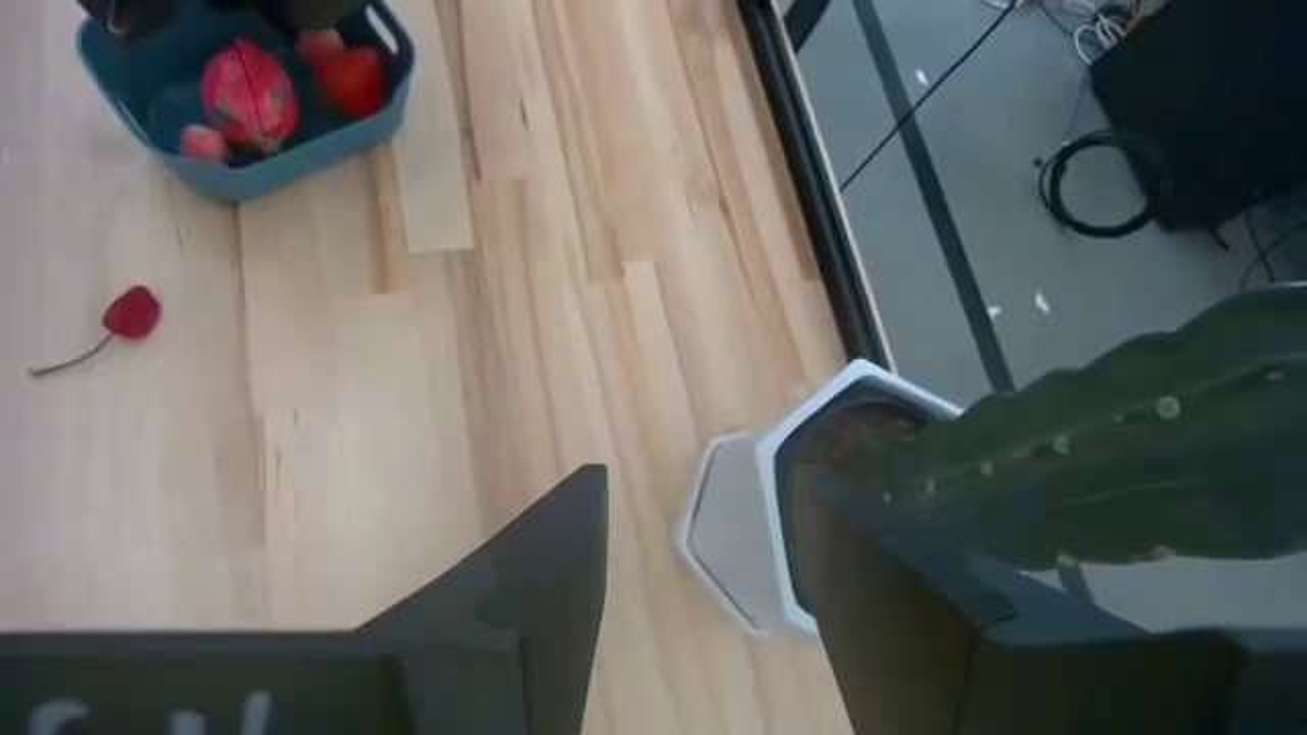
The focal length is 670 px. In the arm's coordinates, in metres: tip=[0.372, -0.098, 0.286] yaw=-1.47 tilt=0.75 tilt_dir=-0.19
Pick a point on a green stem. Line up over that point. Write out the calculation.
Green stem: at (43, 370)
Going straight down, the gripper lands at: (532, 578)
Error right in the image ≈ -0.259 m
Error up in the image ≈ 0.098 m
Image right, in the arm's axes = (cos(yaw), sin(yaw)) = (cos(-1.47), sin(-1.47)) = (0.101, -0.995)
Image up, in the arm's axes = (-sin(yaw), cos(yaw)) = (0.995, 0.101)
Move = error right × image right + error up × image up = -0.259 × (0.101, -0.995) + 0.098 × (0.995, 0.101) = (0.071, 0.268) m
Target = tip + move = (0.372, -0.098) + (0.071, 0.268) = (0.443, 0.170) m
Distance to move = √(0.071² + 0.268²) = 0.277 m
Lined up already (within 0.02 m)? 0.277 ≥ 0.02, so no
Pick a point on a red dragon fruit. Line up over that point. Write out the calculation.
Red dragon fruit: at (248, 88)
Going straight down, the gripper lands at: (532, 578)
Error right in the image ≈ -0.181 m
Error up in the image ≈ 0.258 m
Image right, in the arm's axes = (cos(yaw), sin(yaw)) = (cos(-1.47), sin(-1.47)) = (0.101, -0.995)
Image up, in the arm's axes = (-sin(yaw), cos(yaw)) = (0.995, 0.101)
Move = error right × image right + error up × image up = -0.181 × (0.101, -0.995) + 0.258 × (0.995, 0.101) = (0.238, 0.206) m
Target = tip + move = (0.372, -0.098) + (0.238, 0.206) = (0.610, 0.108) m
Distance to move = √(0.238² + 0.206²) = 0.315 m
Lined up already (within 0.02 m)? 0.315 ≥ 0.02, so no
